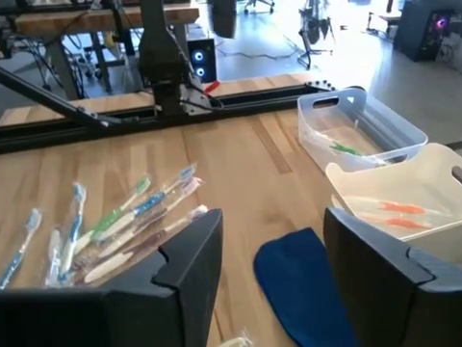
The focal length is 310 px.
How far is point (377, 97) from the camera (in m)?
2.544
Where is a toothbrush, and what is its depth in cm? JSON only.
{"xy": [122, 256], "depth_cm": 39.2}
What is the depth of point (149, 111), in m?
0.655
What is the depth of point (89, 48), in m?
2.662
